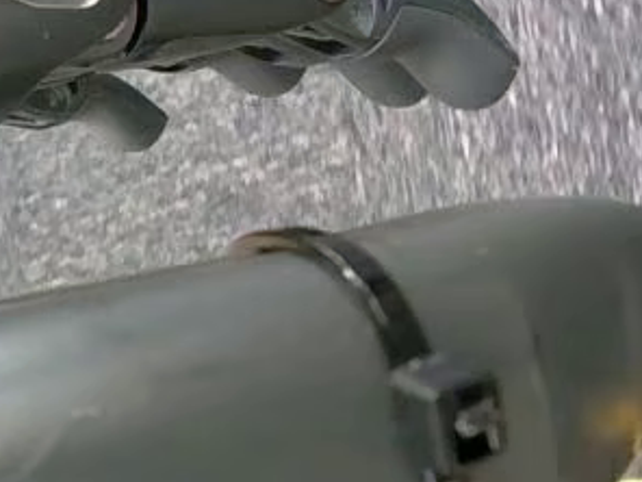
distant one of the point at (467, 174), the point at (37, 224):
the point at (37, 224)
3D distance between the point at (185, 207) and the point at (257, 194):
10.1 cm
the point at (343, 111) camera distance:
80.8 cm
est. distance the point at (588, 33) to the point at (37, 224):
68.9 cm
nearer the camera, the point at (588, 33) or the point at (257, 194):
the point at (588, 33)
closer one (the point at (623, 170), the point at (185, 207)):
the point at (623, 170)
